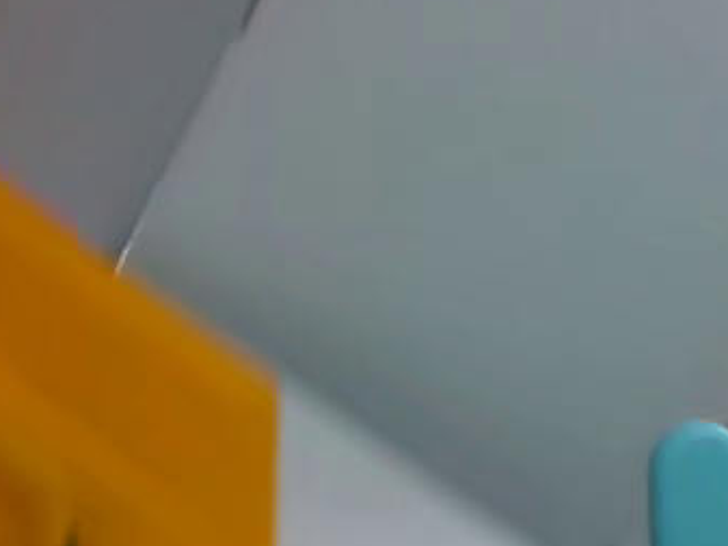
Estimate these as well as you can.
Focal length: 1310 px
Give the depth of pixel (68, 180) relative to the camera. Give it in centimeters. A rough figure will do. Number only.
74
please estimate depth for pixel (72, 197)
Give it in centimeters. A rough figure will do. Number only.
76
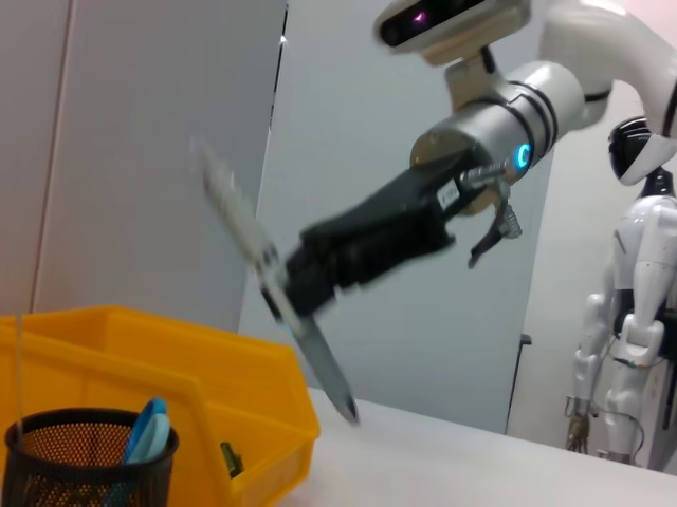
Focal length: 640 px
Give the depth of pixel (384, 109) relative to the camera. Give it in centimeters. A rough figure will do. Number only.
89
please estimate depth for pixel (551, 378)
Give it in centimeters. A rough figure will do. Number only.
259
